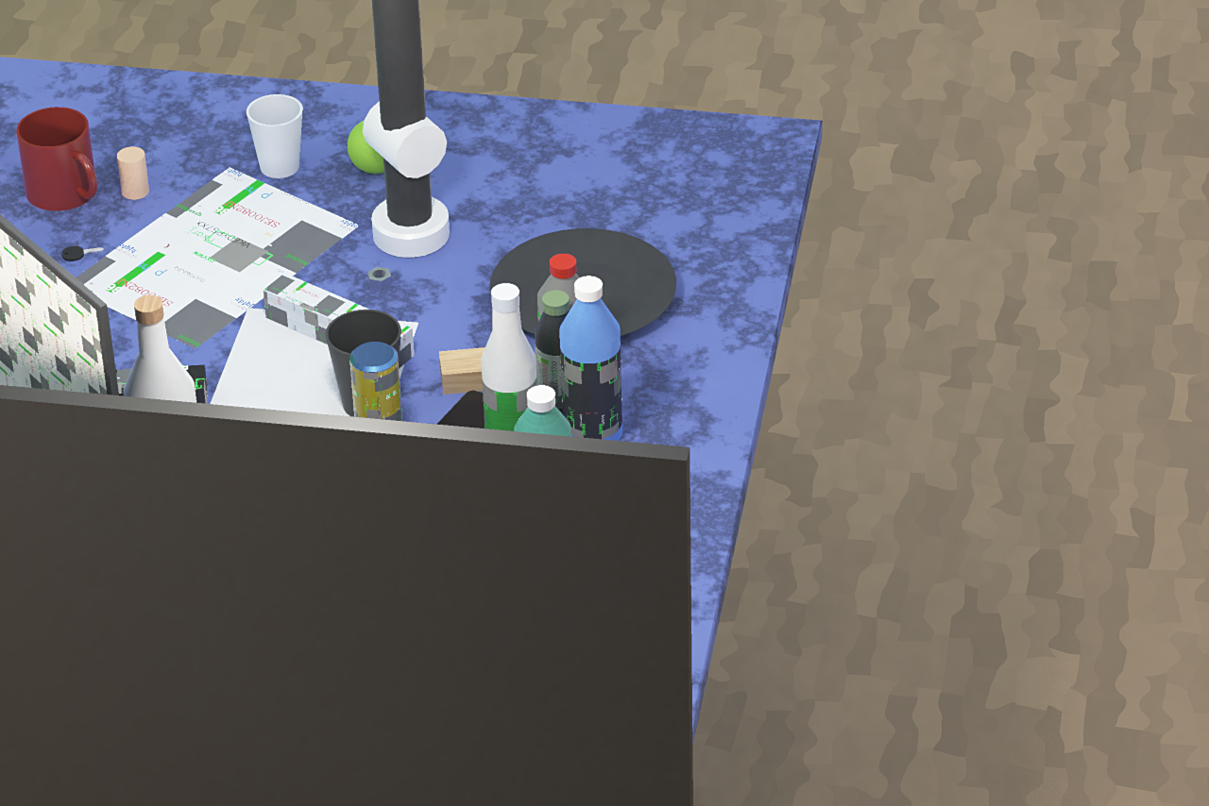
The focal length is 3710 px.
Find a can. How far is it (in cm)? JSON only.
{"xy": [376, 381], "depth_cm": 407.0}
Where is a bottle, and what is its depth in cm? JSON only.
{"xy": [506, 362], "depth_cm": 403.3}
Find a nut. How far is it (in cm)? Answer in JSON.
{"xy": [379, 277], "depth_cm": 440.8}
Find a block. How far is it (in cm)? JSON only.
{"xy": [461, 370], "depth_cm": 422.3}
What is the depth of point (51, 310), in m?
3.706
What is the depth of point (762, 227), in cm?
447.2
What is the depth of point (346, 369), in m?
4.149
